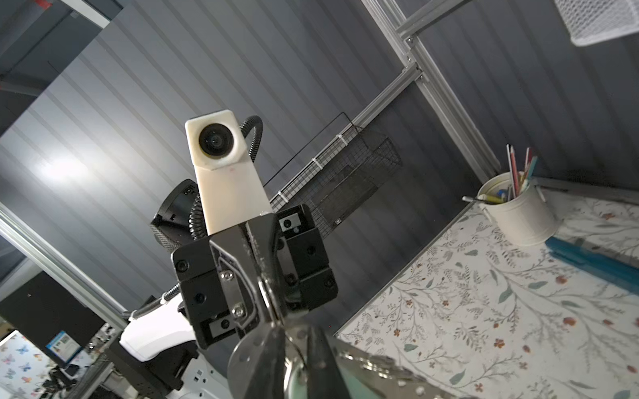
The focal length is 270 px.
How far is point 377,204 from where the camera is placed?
2.634 ft

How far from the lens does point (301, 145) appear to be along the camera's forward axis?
2.349 ft

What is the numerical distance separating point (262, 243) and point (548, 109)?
678 mm

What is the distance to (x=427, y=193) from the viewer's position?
2.731 ft

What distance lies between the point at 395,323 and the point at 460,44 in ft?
2.041

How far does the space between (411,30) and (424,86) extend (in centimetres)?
14.7

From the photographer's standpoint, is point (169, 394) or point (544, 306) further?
point (544, 306)

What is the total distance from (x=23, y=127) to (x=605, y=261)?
3.841 feet

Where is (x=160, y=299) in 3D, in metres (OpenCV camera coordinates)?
(-0.218, 0.128, 0.357)

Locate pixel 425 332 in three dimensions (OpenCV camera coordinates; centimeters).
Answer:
(22.3, 26.7, 61.8)

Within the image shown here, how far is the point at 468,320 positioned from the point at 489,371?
9.3 cm

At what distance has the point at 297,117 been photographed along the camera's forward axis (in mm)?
700

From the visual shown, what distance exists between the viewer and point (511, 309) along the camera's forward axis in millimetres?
538

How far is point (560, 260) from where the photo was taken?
1.782 ft

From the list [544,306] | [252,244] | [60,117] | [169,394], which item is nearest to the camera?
[252,244]

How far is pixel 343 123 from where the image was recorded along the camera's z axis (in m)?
0.730

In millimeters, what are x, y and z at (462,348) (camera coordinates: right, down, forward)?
(265, 260, 546)

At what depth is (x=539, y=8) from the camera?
45.2 centimetres

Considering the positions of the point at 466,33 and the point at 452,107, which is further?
the point at 452,107

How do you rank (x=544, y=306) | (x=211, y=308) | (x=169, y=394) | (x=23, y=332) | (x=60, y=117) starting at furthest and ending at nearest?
(x=23, y=332)
(x=60, y=117)
(x=544, y=306)
(x=169, y=394)
(x=211, y=308)

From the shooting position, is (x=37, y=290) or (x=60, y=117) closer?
(x=60, y=117)

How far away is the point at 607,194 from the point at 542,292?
23.8 cm

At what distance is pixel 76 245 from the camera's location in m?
0.645
